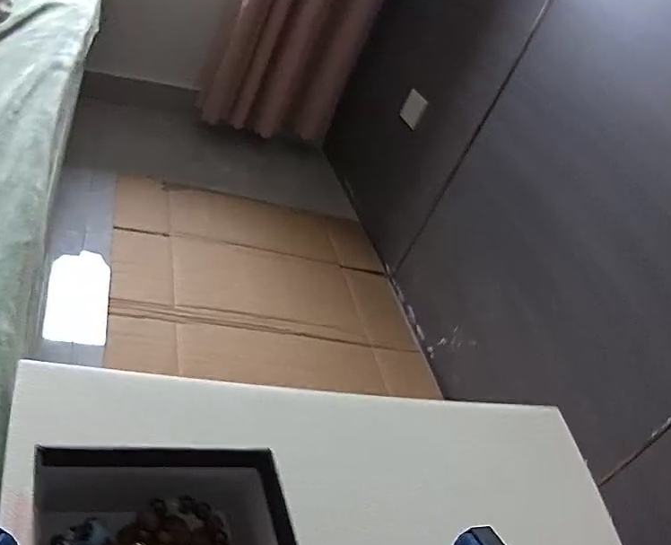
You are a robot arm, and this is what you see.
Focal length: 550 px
Tell me if the spot at pixel (589, 350) is beyond 360 mm from the camera. Answer: Yes.
Does the spot at pixel (619, 525) lie beyond 1000 mm of the camera? Answer: No.
Find the distance between the spot at pixel (471, 325) and the camera. Measure in mm. Answer: 1104 mm.
Does the spot at pixel (435, 174) lie beyond 3000 mm of the camera? Answer: No.
